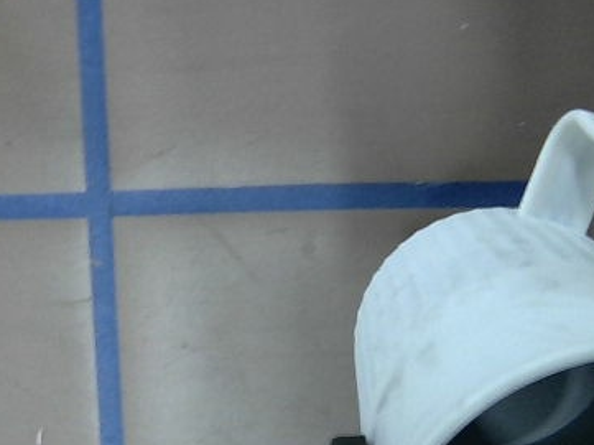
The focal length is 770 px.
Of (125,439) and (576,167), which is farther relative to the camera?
(125,439)

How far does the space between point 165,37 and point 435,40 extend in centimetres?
9.9

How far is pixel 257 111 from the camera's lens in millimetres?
289

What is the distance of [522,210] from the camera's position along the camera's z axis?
0.717 feet

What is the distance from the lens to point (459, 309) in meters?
0.163

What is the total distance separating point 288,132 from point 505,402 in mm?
127

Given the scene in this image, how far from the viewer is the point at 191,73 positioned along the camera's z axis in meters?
0.289

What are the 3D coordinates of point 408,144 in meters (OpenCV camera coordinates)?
(0.042, -0.029, 0.287)

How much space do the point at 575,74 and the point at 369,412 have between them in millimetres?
172

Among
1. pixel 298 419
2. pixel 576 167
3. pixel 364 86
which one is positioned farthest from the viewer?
pixel 298 419

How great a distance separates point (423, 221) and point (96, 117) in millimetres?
130

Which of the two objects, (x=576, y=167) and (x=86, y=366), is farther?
(x=86, y=366)

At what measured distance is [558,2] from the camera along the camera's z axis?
0.902 feet

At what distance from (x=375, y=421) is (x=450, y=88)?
0.162 metres

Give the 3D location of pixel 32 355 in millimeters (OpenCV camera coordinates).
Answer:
(-107, 54, 311)

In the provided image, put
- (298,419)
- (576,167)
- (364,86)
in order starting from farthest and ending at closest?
(298,419) > (364,86) > (576,167)

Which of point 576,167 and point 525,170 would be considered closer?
point 576,167

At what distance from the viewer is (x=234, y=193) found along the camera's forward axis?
0.295 m

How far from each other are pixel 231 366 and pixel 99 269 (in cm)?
6.5

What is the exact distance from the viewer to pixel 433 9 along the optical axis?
0.278 m

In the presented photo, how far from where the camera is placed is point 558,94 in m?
0.280

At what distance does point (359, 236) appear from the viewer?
294mm

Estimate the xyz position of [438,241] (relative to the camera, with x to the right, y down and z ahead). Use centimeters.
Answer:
(3.9, 0.5, 21.1)
